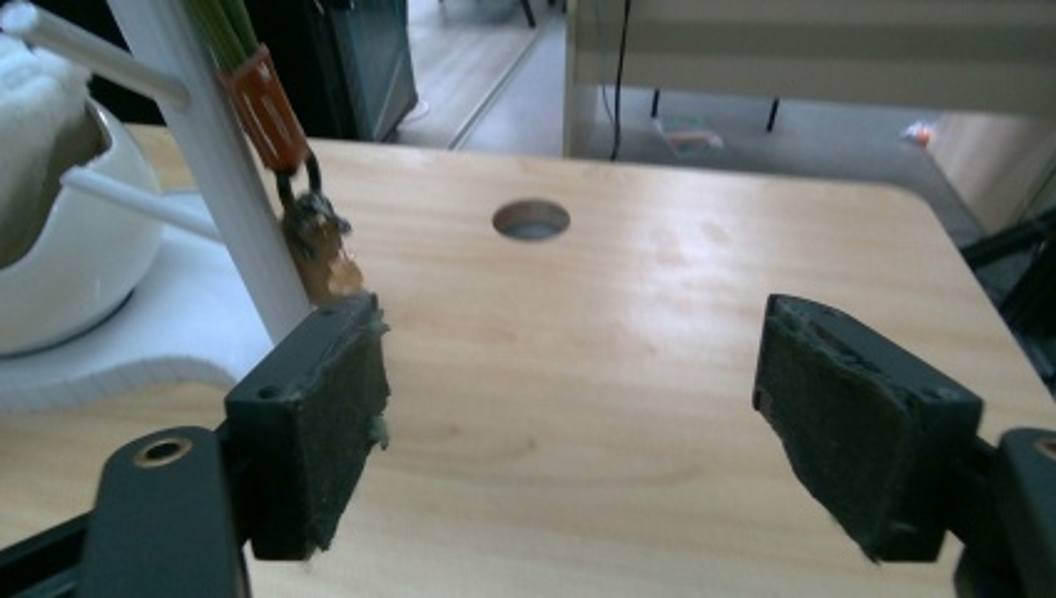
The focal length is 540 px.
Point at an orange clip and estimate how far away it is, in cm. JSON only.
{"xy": [272, 130], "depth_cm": 17.2}
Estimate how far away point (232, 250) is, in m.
0.192
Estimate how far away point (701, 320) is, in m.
0.274
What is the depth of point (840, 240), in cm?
32.3
